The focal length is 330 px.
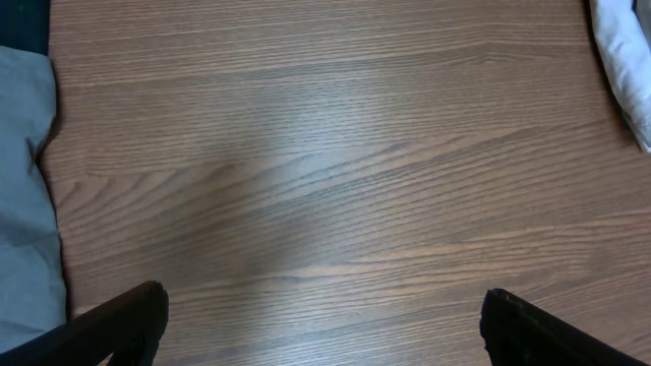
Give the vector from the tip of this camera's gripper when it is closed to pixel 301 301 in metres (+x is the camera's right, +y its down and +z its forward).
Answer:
(-0.027, 0.093, 0.262)

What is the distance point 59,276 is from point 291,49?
0.311 metres

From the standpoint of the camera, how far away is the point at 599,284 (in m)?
0.414

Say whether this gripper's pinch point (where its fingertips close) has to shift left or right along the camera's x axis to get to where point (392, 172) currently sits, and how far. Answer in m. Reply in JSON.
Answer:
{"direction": "right", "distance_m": 0.072}

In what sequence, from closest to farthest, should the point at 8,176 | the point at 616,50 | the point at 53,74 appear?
the point at 8,176
the point at 53,74
the point at 616,50

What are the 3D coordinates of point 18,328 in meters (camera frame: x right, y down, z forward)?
(-0.267, 0.125, 0.283)

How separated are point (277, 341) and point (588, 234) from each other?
39.9 cm

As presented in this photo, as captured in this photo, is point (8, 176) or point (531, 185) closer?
point (8, 176)

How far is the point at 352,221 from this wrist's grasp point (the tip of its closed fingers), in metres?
0.269

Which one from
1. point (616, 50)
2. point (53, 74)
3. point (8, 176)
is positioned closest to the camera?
point (8, 176)

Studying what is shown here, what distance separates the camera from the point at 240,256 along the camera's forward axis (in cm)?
34.6

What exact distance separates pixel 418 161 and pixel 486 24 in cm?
17.8

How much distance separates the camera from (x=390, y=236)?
36.9 cm

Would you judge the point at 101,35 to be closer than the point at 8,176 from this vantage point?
No

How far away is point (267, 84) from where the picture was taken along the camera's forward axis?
1.126 ft

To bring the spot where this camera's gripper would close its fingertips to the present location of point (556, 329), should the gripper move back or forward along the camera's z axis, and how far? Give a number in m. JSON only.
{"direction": "back", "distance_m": 0.027}

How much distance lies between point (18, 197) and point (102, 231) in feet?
0.230

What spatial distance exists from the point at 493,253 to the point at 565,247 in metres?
0.098

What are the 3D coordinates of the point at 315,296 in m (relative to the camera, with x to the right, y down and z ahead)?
(-0.013, 0.122, 0.359)

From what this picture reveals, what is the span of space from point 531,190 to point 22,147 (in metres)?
0.522

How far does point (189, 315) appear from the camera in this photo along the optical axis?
340 millimetres

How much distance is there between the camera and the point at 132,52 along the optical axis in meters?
0.322

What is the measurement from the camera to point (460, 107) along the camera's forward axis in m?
0.376

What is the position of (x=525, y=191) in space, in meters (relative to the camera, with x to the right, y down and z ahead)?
(0.237, 0.009, 0.393)

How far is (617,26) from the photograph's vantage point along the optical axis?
0.373 m

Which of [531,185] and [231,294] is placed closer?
[231,294]

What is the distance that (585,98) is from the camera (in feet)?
1.315
